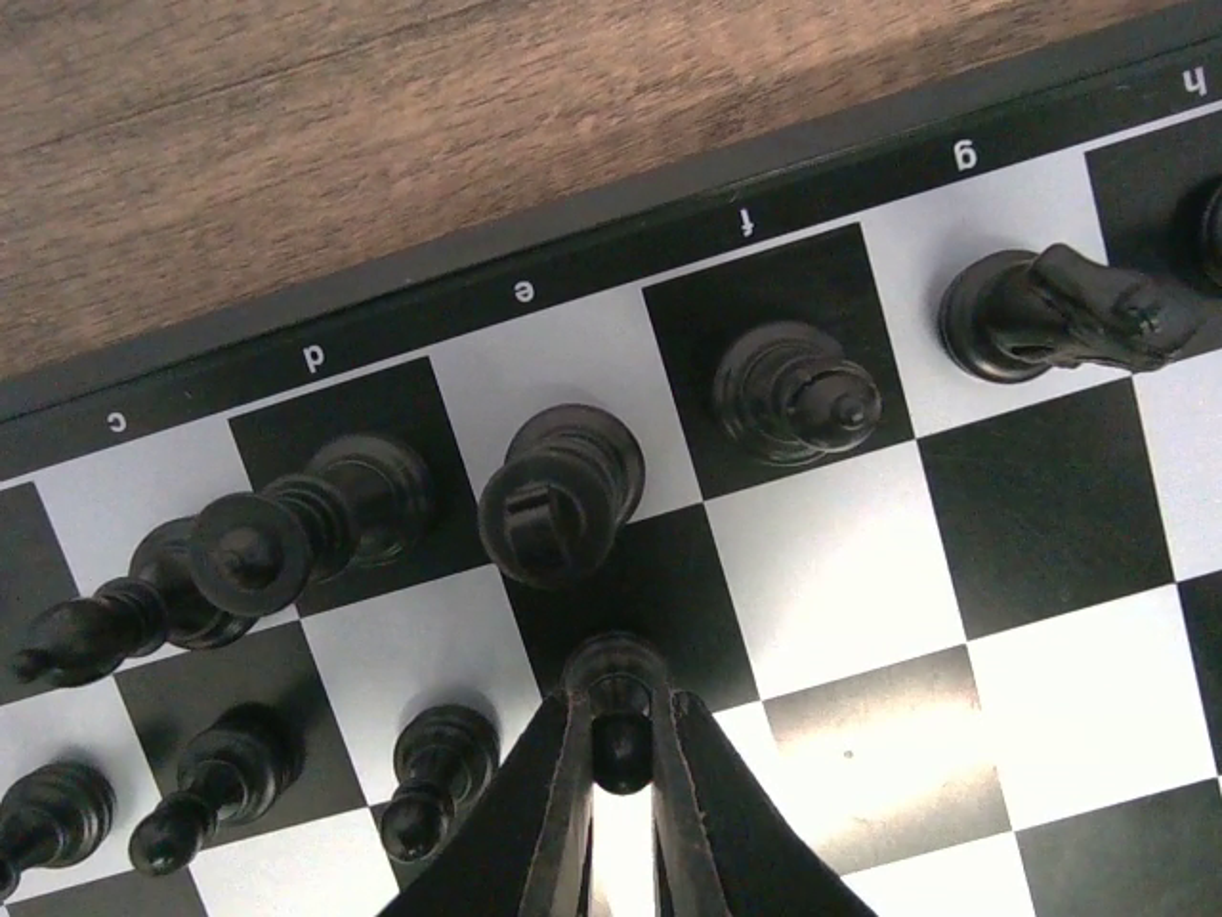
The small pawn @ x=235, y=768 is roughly 12 millimeters across.
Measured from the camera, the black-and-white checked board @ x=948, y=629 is 110 millimeters away.
